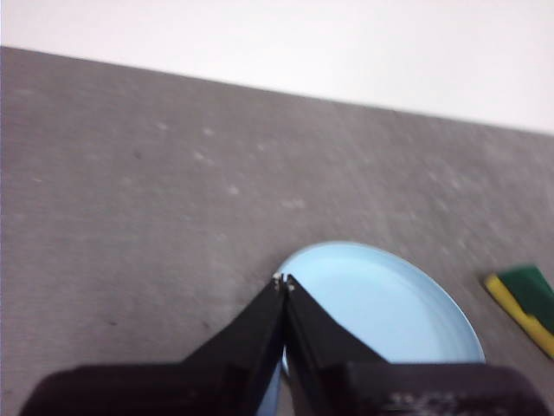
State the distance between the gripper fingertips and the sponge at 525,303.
I'd put it at 40.7 cm.
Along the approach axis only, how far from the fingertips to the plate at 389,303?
About 22.7 cm along the axis.
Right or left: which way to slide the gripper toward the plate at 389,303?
From what I can see, right.
